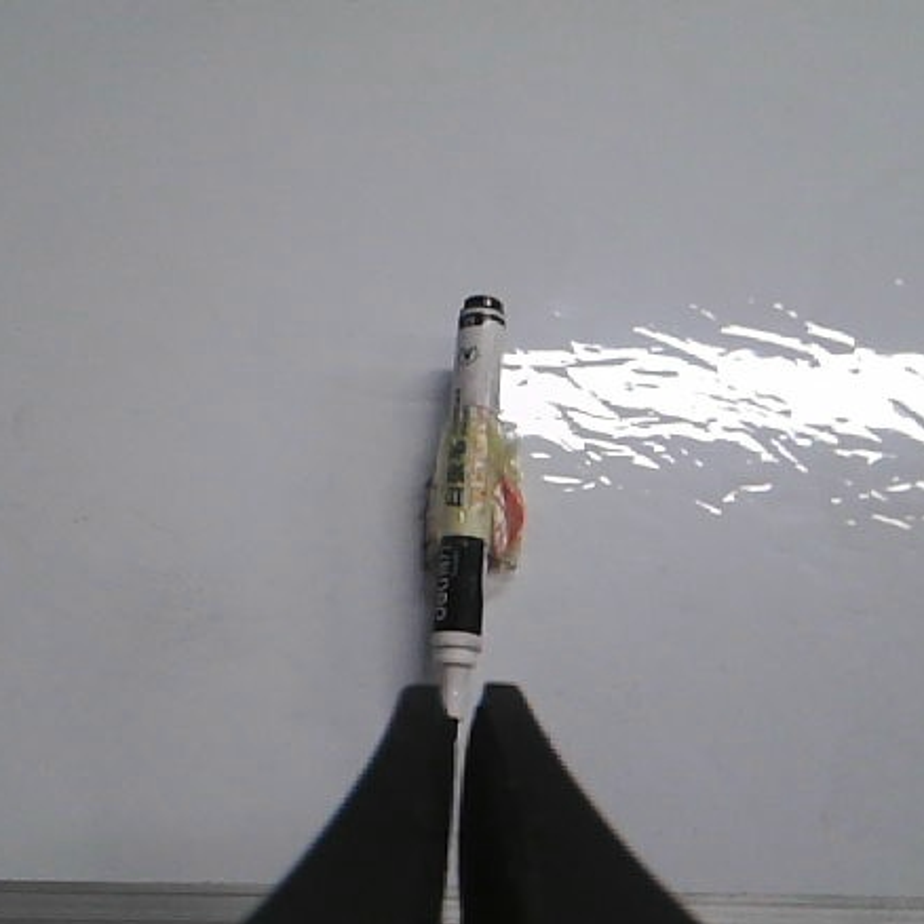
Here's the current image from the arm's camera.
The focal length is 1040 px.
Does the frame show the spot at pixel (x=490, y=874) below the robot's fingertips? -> Yes
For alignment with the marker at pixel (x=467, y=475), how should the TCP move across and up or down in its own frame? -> 0.005 m right, 0.038 m down
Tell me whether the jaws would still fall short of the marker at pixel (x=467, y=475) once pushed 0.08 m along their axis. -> Yes
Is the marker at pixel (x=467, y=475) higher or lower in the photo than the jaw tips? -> Higher
